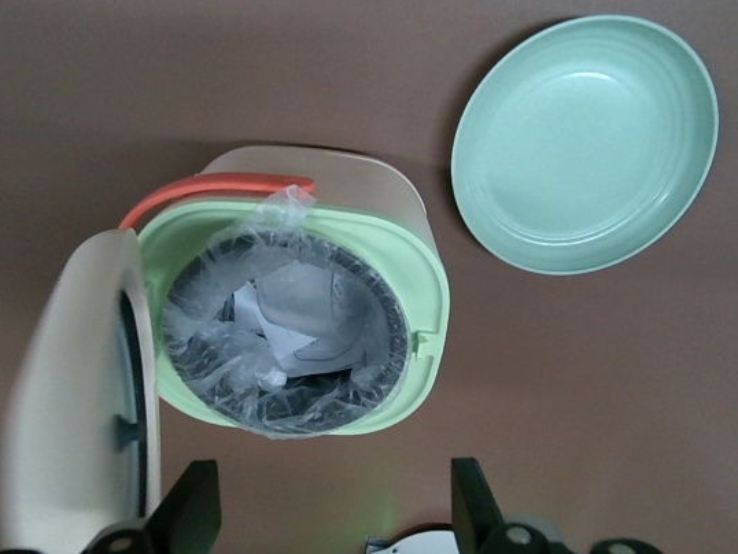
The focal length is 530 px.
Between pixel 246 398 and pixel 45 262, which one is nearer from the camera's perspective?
pixel 246 398

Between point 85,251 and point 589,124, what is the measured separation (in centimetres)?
36.0

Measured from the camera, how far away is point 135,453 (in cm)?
25.5

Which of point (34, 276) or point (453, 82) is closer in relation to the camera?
point (453, 82)

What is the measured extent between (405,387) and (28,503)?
0.205 metres

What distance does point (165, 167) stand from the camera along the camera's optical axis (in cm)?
43.5

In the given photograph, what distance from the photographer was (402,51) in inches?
15.39

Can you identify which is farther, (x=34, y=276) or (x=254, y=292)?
(x=34, y=276)

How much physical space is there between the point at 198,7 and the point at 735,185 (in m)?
0.448

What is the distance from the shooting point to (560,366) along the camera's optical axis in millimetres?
526

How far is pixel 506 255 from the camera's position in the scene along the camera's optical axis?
448 mm

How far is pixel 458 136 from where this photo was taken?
0.398 meters

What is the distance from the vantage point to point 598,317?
0.498m

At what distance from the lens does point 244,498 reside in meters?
0.625

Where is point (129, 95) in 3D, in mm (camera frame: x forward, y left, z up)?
(408, 185, 141)

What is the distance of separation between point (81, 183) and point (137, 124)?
0.246 ft

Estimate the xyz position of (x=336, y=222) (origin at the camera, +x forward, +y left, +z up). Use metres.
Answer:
(0.279, 0.017, 0.028)

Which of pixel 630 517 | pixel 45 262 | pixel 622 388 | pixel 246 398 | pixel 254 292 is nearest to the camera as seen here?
pixel 254 292

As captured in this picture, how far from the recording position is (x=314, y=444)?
1.907 feet

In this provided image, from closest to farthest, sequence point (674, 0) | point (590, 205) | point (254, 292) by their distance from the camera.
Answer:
point (254, 292) < point (674, 0) < point (590, 205)

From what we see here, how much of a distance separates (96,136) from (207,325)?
225 millimetres

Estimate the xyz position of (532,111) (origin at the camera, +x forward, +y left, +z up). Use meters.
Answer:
(0.404, -0.126, 0.127)

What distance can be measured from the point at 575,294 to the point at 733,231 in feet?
0.464
